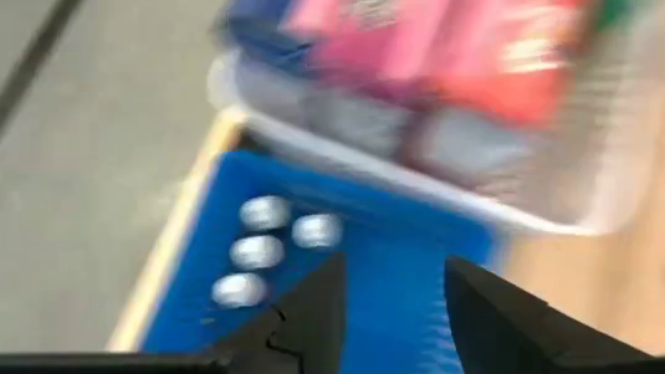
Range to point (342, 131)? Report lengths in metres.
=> ~0.19 metres
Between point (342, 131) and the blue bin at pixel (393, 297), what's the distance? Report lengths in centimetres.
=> ~11 centimetres
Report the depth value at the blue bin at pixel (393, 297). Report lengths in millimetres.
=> ~237 millimetres
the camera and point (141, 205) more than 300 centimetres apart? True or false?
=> False
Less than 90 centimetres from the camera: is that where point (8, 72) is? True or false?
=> False
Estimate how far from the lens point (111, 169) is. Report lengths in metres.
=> ~1.19 metres
